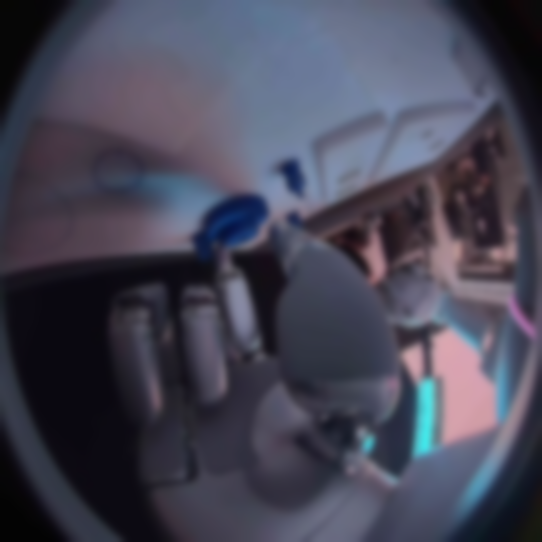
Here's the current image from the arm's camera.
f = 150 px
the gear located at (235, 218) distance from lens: 121 mm
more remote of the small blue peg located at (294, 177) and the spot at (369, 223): the spot at (369, 223)
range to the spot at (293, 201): 163 mm
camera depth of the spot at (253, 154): 77 mm
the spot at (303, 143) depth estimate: 80 mm
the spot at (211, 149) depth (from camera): 62 mm
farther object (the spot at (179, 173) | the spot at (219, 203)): the spot at (219, 203)
